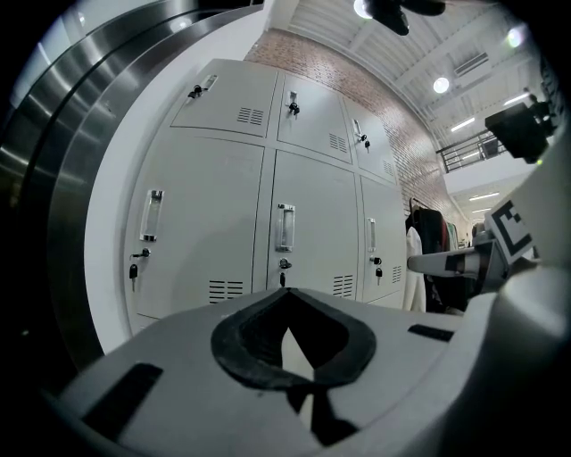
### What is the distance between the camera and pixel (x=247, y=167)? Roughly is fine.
The depth is 0.28 m.

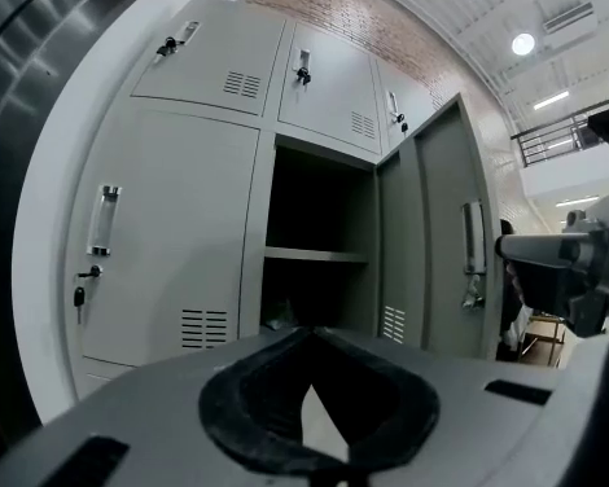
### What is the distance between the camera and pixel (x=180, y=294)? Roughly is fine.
The depth is 0.25 m.

